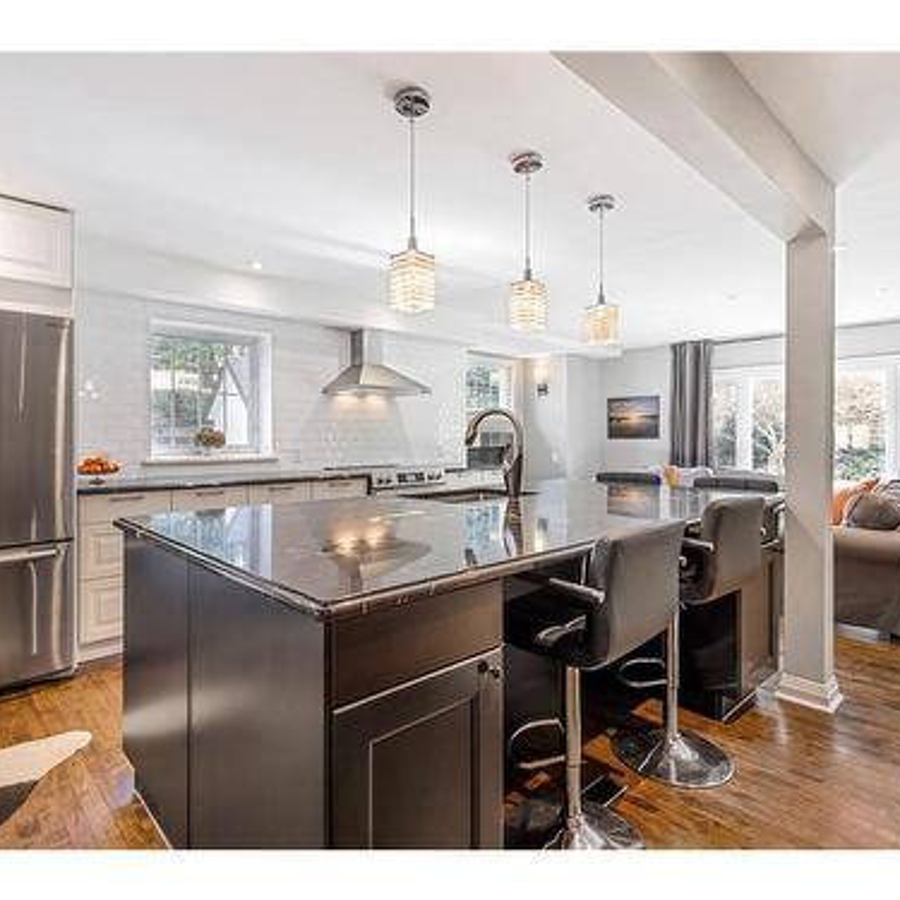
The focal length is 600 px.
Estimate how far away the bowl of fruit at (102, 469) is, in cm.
367.0
